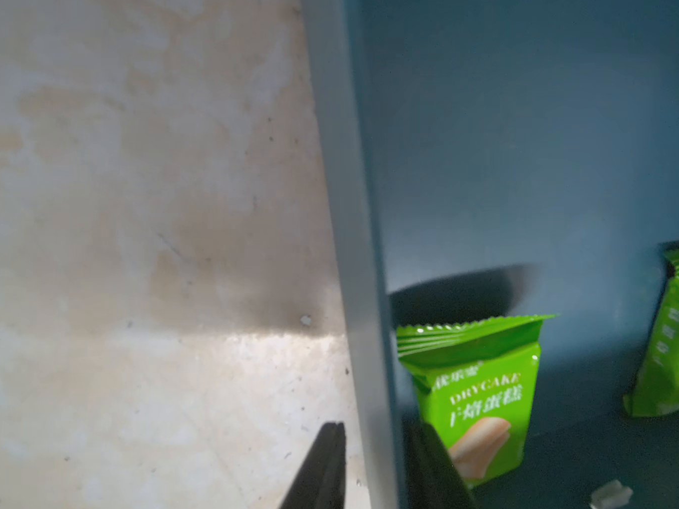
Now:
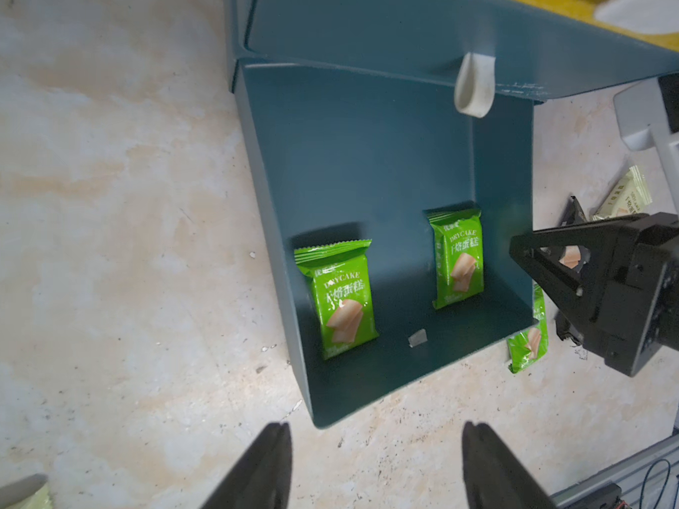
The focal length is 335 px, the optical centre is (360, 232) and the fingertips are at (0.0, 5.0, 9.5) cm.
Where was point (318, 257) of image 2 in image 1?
[444, 344]
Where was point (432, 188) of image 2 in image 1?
out of view
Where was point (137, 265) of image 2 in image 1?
[81, 341]
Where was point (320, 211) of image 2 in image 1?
[453, 250]
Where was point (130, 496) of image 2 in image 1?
out of view
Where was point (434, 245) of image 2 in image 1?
[660, 309]
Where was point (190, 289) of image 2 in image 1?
[187, 380]
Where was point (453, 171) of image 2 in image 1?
out of view
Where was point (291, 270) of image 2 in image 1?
[389, 359]
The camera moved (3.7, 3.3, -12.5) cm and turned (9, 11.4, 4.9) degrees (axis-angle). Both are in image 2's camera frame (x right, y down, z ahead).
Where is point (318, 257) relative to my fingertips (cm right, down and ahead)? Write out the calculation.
Same point in image 1: (444, 344)
Lens distortion: small
Corrected for the turn = (444, 344) rotated by (-9, -11.4, -4.9) degrees = (391, 396)
Disparity in y = 396 - 257 = 139 px
Pixels from centre = 396 - 232 = 164 px
Depth = (focal length · move down - pixels from centre · move ahead) / disparity = (335 · 3.3 - 164 · (-12.5)) / 139 = (1105.5 - (-2050)) / 139 = 3155.5 / 139 = 22.7 cm
Right of the camera = (x - centre x) · depth / focal length = (318 - 360) · 22.7 / 335 = -2.8 cm
Down from the camera = (y - centre y) · depth / focal length = (257 - 232) · 22.7 / 335 = 1.7 cm
From the fingertips = (right, down, depth) - fingertips = (-2.8, 1.7, 22.7) - (0.0, 5.0, 9.5) = (-2.8, -3.3, 13.2) cm
If I closed now, would that point be between the fingertips? no
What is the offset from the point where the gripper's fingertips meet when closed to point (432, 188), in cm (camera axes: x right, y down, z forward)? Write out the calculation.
Same point in image 1: out of view, so can't triangulate
Estimated depth ≈ 26.7 cm
Right of the camera ≈ 5.7 cm
Down from the camera ≈ -3.3 cm
From the fingertips = (right, down, depth) - fingertips = (5.7, -3.3, 26.7) - (0.0, 5.0, 9.5) = (5.7, -8.3, 17.2) cm
If I closed now, would that point be between the fingertips? no
